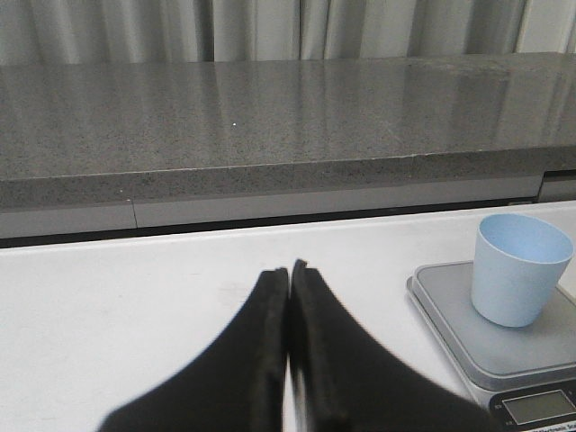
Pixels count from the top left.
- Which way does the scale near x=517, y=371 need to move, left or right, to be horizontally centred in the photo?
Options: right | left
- left
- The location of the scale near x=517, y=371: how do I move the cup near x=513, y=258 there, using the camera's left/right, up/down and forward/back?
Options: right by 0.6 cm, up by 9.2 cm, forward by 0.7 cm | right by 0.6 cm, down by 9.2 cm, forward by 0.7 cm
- right by 0.6 cm, down by 9.2 cm, forward by 0.7 cm
